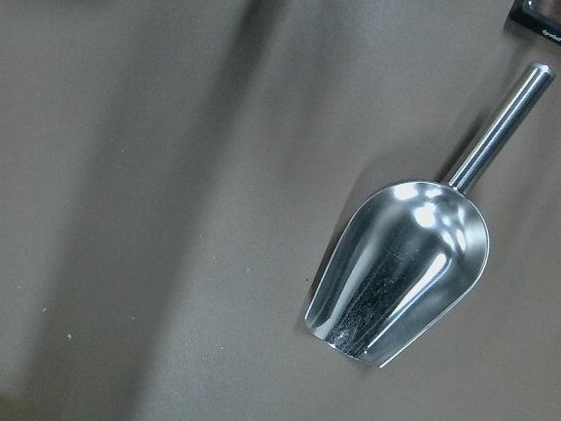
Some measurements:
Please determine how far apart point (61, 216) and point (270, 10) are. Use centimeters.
approx. 21.3 centimeters
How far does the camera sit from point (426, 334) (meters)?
approx. 0.350 meters
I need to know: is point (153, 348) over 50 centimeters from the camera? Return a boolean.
false
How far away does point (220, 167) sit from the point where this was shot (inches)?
approx. 13.1 inches
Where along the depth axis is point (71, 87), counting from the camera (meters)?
approx. 0.324 meters
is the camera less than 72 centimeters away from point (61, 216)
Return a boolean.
true
